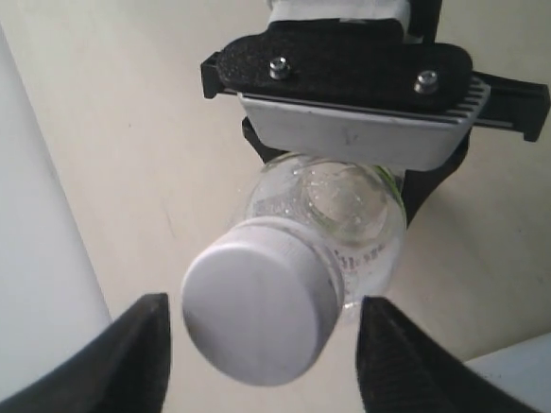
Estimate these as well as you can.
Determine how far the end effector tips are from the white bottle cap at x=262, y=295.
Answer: 11 millimeters
